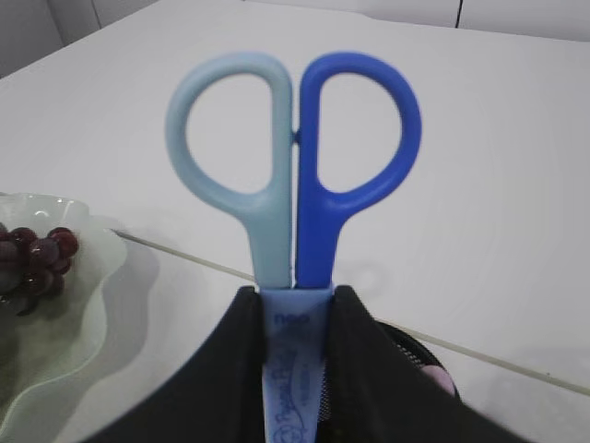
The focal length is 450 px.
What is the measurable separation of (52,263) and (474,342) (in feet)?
0.93

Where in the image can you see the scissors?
(293,184)

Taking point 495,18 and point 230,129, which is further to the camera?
point 495,18

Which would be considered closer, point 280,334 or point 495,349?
point 280,334

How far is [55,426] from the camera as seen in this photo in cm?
27.5

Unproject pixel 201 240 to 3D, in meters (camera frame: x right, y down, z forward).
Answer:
(-0.082, 0.031, 0.388)

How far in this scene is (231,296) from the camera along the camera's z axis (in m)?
0.34

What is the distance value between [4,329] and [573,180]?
19.00 inches

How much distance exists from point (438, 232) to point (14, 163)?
448mm

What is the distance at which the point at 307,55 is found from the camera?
66.0 centimetres

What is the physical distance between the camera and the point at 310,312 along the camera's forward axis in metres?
0.11

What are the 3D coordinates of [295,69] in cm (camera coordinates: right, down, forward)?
(-0.2, -18.6, 62.9)

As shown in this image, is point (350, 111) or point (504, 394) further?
point (350, 111)

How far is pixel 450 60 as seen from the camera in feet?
2.02

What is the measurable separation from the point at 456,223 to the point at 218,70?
0.33 meters

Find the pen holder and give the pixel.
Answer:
(418, 355)

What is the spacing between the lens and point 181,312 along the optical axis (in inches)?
13.12

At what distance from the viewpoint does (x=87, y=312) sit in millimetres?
293

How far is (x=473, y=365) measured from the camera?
28.4 centimetres
